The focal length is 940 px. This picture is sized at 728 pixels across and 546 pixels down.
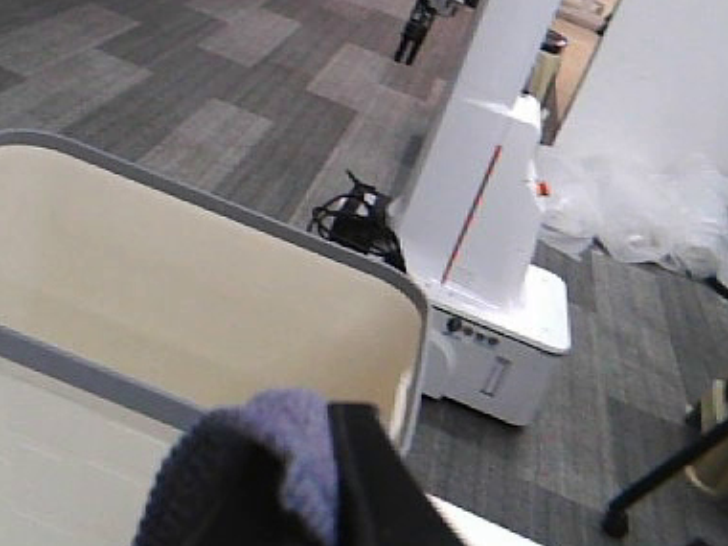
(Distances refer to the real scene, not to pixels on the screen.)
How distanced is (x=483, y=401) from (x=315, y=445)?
2.229m

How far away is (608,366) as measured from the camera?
9.186ft

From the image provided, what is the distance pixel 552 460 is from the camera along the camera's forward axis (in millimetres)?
2321

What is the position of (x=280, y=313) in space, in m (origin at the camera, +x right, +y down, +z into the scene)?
(-0.066, 0.032, 0.744)

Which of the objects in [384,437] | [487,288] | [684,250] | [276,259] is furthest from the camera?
[684,250]

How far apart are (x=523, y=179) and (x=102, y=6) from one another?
2.563 m

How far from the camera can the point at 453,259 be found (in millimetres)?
2203

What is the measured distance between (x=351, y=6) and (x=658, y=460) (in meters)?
3.506

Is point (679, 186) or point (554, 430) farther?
point (679, 186)

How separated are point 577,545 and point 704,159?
2.220 m

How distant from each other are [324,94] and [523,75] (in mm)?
2001

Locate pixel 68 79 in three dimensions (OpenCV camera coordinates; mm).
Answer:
(-1040, -680, 3250)

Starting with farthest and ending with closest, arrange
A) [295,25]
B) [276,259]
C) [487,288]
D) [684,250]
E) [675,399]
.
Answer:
1. [295,25]
2. [684,250]
3. [675,399]
4. [487,288]
5. [276,259]

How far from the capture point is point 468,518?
83.8cm

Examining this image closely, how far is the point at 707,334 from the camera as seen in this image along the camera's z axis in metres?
3.213

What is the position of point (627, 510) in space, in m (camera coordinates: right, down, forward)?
(0.572, 0.515, 2.137)

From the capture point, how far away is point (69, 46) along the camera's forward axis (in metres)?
3.503

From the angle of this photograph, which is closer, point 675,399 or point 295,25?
point 675,399

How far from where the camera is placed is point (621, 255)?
3.657m

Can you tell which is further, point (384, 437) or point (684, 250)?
point (684, 250)

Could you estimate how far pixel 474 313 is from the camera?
7.213ft

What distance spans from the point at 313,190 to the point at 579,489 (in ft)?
4.392

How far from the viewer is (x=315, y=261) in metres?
0.728
